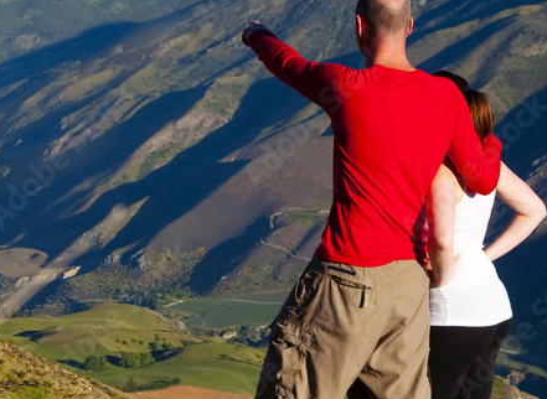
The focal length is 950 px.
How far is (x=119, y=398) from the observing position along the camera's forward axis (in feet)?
40.9

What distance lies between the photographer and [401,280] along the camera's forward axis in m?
5.31

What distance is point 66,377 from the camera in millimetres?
11760

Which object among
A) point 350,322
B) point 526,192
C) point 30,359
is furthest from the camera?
point 30,359

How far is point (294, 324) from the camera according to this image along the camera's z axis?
5.26 m

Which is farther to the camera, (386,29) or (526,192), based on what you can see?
(526,192)

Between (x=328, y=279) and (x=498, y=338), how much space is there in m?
1.32

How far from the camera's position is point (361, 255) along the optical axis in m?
5.23

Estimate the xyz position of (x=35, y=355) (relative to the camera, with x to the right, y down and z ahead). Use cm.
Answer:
(-326, 214, 1286)

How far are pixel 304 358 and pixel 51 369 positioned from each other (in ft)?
23.9

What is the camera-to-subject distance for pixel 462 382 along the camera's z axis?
6.01 m

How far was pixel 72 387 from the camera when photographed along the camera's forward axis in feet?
36.2

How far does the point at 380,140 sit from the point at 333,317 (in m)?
0.98

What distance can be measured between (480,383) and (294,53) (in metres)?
2.35

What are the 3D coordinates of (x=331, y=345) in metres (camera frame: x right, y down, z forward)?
(0.31, 0.78, 5.20)

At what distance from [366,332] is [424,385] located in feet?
1.93

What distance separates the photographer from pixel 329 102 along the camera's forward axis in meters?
5.21

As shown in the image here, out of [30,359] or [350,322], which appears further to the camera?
[30,359]

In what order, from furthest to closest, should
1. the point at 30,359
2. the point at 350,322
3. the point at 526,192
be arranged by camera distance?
the point at 30,359 > the point at 526,192 > the point at 350,322

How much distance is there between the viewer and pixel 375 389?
5408 mm

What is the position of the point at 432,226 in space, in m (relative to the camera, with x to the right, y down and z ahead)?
(0.90, 0.15, 5.57)

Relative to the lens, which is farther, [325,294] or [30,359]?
[30,359]

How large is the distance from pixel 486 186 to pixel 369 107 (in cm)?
96
